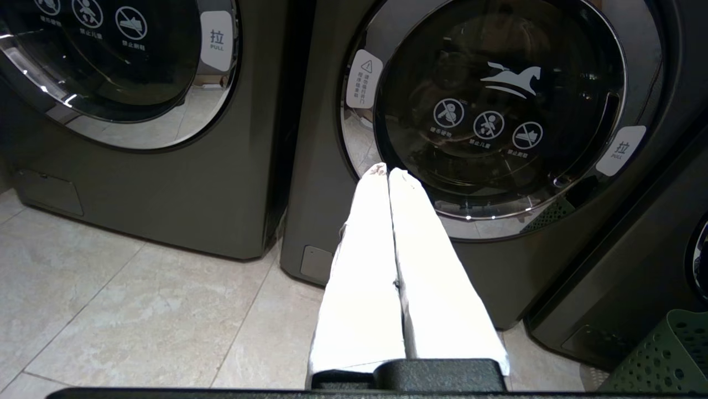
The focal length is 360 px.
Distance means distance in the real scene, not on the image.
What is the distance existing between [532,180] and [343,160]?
0.371 m

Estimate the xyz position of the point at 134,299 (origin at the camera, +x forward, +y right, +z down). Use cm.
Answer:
(84.6, -51.8, 22.9)

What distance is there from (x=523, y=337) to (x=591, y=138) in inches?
23.90

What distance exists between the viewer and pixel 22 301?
2.602 ft

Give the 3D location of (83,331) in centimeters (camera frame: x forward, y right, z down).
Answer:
(76.9, -58.1, 27.8)

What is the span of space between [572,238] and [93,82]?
3.384ft

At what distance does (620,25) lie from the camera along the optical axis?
1.739ft

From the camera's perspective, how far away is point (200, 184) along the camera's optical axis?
830mm

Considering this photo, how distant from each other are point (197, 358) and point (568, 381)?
90.7cm

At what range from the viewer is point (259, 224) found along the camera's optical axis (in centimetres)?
91.6

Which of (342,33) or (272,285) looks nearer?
(342,33)

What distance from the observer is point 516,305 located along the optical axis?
91.6 cm

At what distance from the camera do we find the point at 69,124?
0.759 meters

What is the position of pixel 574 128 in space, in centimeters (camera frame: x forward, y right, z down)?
(63.6, 38.7, -12.8)

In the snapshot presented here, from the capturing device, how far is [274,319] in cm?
88.2

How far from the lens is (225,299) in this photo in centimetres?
89.6

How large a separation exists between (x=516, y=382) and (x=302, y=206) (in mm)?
683

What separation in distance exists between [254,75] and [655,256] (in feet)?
2.879

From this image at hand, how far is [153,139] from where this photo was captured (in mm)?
759

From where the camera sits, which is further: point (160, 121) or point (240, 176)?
point (240, 176)

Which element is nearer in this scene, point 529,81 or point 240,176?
point 529,81

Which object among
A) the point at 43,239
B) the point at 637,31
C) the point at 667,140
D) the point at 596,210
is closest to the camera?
the point at 637,31

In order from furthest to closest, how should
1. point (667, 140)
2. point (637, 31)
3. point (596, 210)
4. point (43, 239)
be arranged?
1. point (43, 239)
2. point (596, 210)
3. point (667, 140)
4. point (637, 31)
